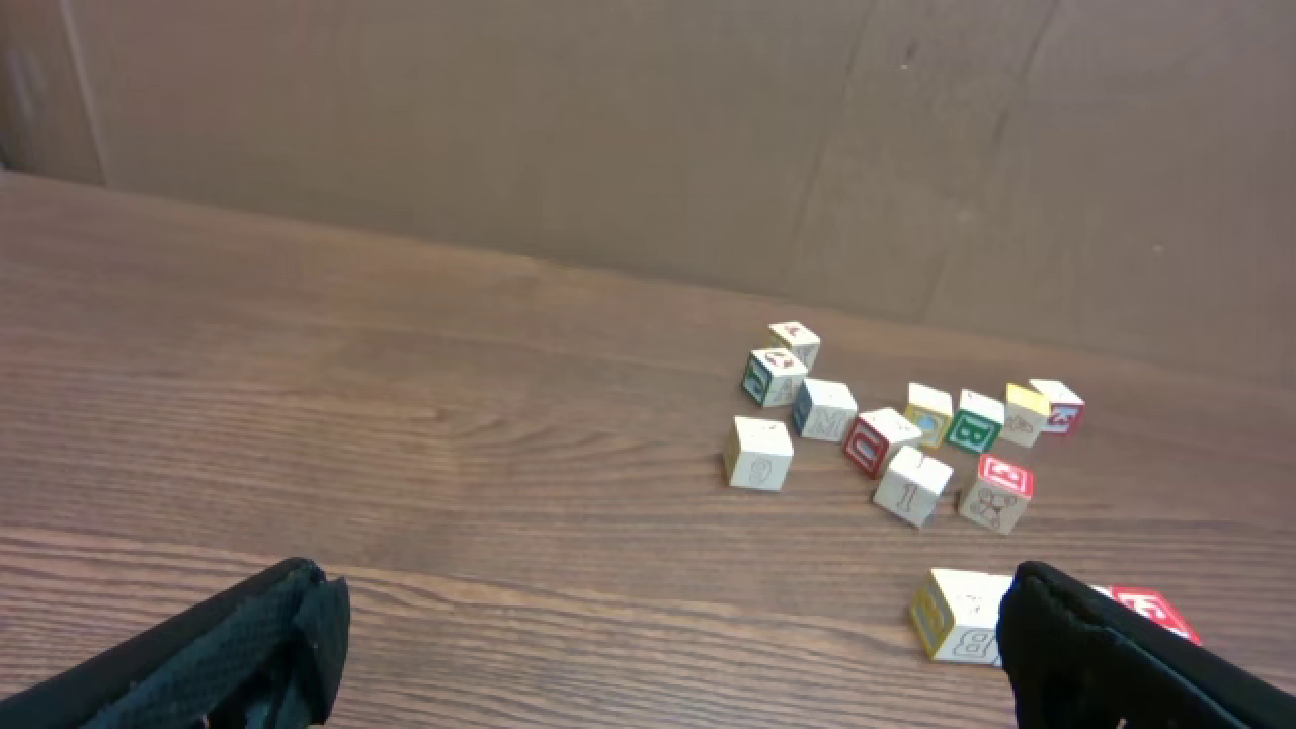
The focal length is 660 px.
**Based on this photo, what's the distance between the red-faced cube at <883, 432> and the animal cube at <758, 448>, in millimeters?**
90 millimeters

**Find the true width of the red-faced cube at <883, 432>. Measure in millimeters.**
42 millimeters

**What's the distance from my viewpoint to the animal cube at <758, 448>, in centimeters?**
36.2 centimeters

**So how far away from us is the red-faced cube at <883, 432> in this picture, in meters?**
0.398 meters

